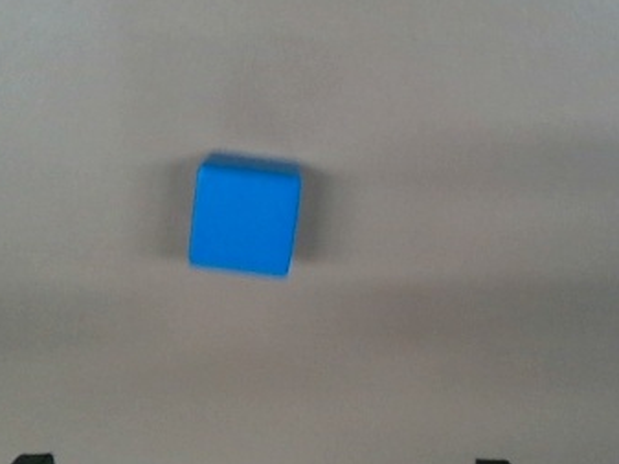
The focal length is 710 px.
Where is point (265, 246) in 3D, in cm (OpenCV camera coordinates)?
(-2.1, 0.7, 34.1)

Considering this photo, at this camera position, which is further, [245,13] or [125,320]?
[125,320]

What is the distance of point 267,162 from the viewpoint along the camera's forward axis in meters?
0.368

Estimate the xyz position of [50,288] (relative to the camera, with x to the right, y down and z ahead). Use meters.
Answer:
(-0.143, 0.031, 0.394)

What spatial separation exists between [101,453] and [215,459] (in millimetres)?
67

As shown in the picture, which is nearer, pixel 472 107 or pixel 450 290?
pixel 472 107

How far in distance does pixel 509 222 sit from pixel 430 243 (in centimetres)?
4.5

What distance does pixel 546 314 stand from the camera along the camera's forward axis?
0.404m

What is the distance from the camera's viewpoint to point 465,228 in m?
0.390

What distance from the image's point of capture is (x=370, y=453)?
1.394 feet

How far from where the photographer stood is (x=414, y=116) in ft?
1.225

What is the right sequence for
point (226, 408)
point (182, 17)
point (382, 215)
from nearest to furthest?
point (182, 17) < point (382, 215) < point (226, 408)

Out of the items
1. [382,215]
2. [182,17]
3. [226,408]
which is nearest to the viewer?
[182,17]

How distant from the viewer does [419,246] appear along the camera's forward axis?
1.286 ft

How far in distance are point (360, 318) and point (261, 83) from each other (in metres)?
0.141

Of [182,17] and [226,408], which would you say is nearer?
[182,17]

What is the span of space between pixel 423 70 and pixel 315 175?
0.258ft

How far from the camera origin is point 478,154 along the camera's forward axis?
37.9cm

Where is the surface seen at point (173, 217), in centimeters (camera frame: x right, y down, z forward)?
(-7.3, -0.8, 38.6)

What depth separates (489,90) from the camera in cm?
37.1

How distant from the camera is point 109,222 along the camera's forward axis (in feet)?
1.264

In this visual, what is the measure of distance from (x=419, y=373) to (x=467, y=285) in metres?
0.059

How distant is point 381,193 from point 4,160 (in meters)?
0.201
